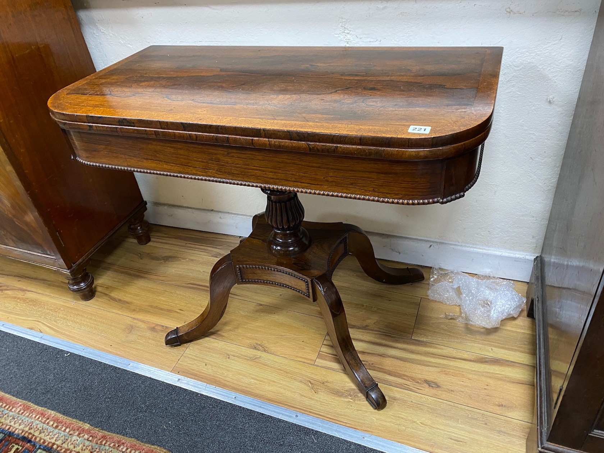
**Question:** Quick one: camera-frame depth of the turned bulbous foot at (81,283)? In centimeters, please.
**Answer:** 202.6 cm.

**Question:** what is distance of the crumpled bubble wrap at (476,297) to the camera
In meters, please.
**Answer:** 1.872 m.

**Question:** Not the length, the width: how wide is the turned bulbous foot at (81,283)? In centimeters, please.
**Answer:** 8.3 cm.

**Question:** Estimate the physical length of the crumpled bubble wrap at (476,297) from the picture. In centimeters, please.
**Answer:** 27.0 cm.

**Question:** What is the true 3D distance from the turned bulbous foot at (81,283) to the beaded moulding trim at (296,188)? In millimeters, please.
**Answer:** 1013 mm.

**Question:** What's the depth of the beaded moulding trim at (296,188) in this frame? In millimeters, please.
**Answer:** 1310 mm.

